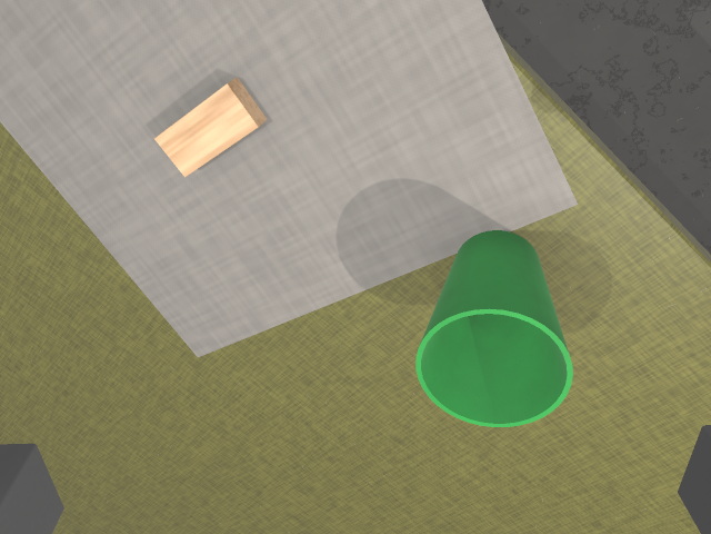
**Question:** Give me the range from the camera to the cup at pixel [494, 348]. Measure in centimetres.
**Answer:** Roughly 39.3 cm.

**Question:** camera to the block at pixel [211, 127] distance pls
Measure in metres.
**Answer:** Roughly 0.394 m.

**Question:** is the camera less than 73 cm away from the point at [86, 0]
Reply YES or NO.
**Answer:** YES.

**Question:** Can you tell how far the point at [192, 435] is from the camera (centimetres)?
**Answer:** Roughly 59.8 cm.

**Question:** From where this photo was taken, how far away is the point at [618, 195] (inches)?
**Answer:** Roughly 14.7 in.

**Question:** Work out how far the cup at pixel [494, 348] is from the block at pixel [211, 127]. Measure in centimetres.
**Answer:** Roughly 24.1 cm.

